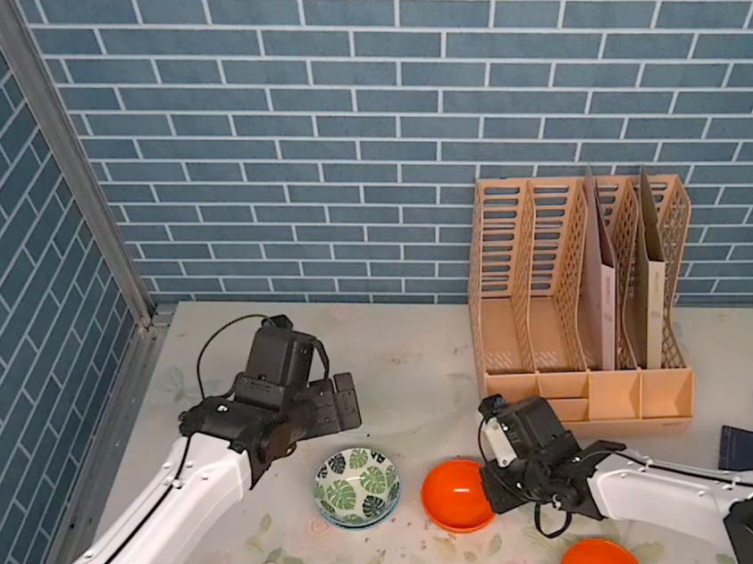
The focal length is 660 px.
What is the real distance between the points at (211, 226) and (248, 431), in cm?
65.9
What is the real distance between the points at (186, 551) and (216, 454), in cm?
8.1
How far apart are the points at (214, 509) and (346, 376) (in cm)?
27.5
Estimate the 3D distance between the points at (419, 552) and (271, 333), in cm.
43.8
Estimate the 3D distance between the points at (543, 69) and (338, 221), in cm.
41.0
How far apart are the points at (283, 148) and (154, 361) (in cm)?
44.2
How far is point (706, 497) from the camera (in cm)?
55.7
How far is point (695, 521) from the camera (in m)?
0.572
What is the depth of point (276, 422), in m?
0.604
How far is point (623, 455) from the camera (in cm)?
66.2
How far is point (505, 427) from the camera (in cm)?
77.7
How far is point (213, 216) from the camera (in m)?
1.114
